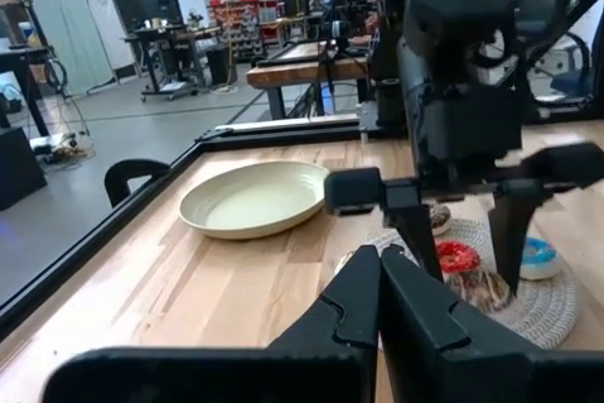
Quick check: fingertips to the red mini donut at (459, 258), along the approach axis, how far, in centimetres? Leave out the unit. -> 22.3
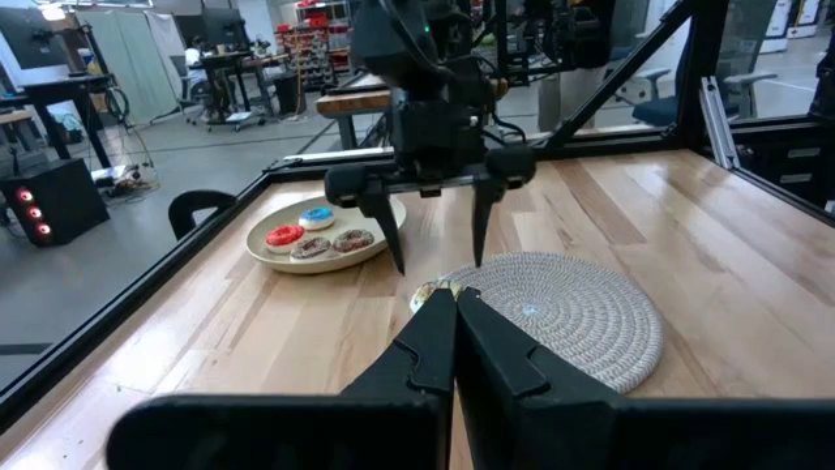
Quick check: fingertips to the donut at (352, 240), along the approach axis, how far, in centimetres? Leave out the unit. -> 37.5
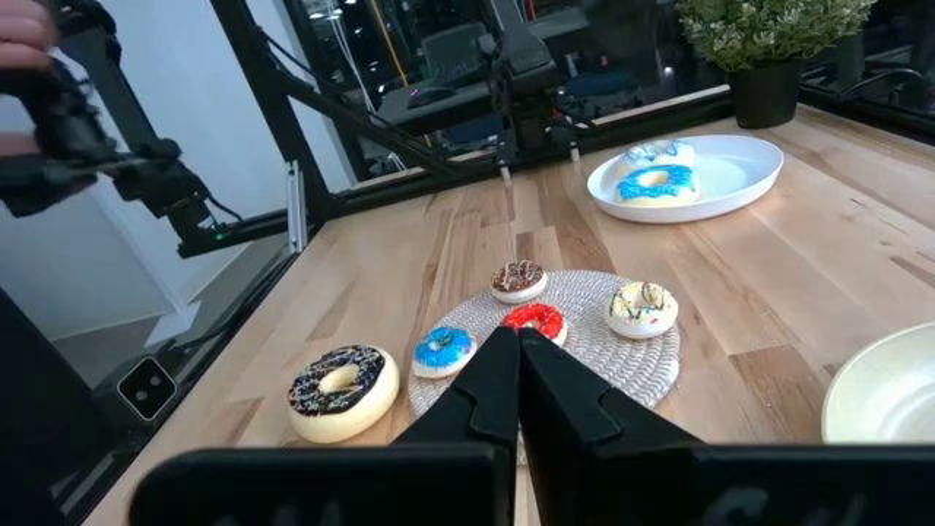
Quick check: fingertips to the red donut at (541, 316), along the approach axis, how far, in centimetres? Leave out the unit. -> 20.6
